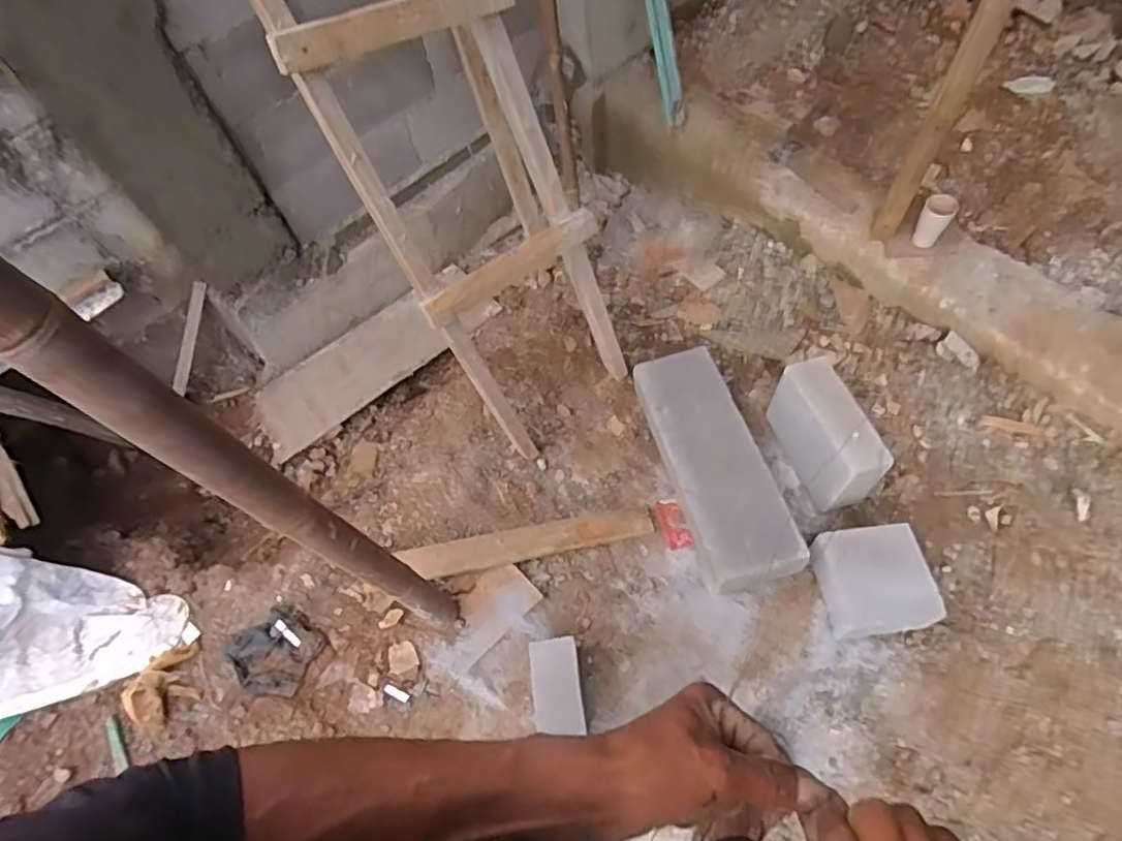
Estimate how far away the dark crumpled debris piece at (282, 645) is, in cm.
144.3
